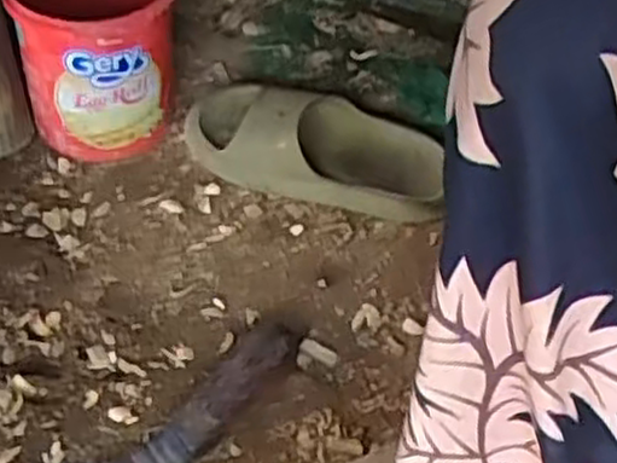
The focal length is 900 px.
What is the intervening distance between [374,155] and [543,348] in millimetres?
538

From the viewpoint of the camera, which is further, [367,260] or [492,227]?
[367,260]

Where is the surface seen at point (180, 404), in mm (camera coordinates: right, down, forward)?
(-94, 127, 664)

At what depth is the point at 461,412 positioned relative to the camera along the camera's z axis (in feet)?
1.036

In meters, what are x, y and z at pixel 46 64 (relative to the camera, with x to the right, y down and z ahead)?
(-0.213, -0.136, 0.722)

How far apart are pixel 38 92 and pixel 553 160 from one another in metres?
0.614

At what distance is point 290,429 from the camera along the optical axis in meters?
0.660

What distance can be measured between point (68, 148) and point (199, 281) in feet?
0.602

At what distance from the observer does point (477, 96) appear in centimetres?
24.5

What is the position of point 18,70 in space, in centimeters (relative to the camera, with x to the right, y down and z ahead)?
(-24.7, -13.7, 75.5)

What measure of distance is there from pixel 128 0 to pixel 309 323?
1.213 feet

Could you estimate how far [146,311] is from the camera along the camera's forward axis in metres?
0.717

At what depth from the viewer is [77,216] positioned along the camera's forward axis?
30.42 inches

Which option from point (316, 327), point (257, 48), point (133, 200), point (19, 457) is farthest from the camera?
point (257, 48)

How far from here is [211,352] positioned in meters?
0.696

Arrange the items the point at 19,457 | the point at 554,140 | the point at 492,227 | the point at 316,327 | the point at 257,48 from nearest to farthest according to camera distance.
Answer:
the point at 554,140 < the point at 492,227 < the point at 19,457 < the point at 316,327 < the point at 257,48

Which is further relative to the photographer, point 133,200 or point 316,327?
point 133,200

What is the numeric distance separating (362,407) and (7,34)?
41.3cm

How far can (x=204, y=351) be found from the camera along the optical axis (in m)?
0.696

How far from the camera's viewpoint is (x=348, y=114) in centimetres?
81.1

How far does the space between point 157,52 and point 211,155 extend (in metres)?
0.098

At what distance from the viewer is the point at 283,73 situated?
2.943 ft

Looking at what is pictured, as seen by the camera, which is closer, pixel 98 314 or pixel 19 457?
pixel 19 457
